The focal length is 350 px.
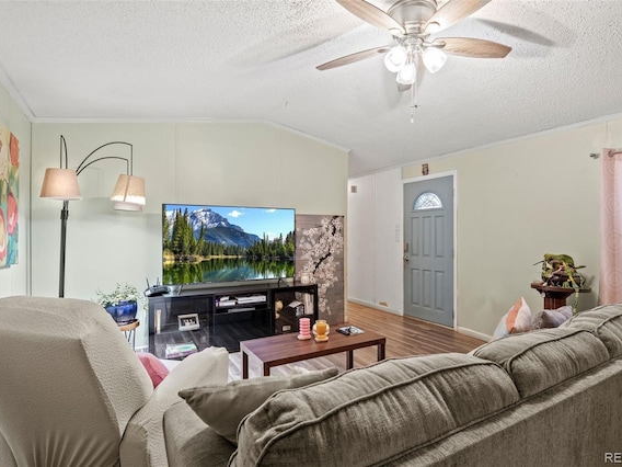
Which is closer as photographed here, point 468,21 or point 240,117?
point 468,21

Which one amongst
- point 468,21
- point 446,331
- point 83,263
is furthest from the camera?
point 446,331

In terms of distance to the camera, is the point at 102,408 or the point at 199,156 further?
the point at 199,156

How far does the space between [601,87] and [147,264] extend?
13.9 feet

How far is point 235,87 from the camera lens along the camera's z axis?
3.06 m

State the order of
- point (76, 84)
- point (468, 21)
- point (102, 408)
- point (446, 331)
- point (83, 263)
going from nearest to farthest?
point (102, 408)
point (468, 21)
point (76, 84)
point (83, 263)
point (446, 331)

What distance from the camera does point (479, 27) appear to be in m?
2.06

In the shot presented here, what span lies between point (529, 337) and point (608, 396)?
0.26 m

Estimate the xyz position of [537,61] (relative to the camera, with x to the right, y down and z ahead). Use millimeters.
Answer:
(1528, -1157, 2313)

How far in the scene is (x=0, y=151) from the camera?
7.49 feet

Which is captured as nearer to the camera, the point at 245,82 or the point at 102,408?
the point at 102,408

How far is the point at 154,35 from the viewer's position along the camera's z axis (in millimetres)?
2162

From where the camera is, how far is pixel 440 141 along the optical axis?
3992mm

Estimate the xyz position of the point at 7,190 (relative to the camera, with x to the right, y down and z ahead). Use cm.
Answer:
(-205, -29, 246)

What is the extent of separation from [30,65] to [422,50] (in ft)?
8.29

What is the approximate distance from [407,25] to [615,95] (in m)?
2.05

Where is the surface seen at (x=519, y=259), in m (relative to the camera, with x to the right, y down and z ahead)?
(2.16, 0.27, 3.55)

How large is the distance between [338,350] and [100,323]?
5.50 ft

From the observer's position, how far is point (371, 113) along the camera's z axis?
3.52 metres

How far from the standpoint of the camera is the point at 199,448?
820 millimetres

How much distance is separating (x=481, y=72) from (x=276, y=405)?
2.76m

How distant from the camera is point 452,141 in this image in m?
3.94

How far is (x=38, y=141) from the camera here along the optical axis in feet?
11.1
